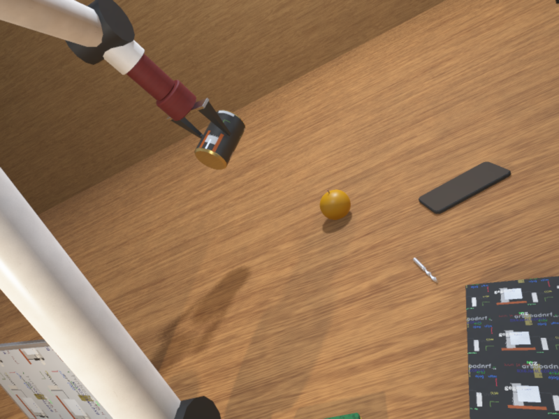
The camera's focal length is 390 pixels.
Query: Give the depth of the can at (x=219, y=142) relative to the camera.
Result: Around 0.799 metres.
Query: At what distance from the camera does the phone at (x=463, y=187) appear?
Result: Around 0.731 metres.
Query: Depth to point (x=148, y=200), please.
Result: Around 1.830 metres.
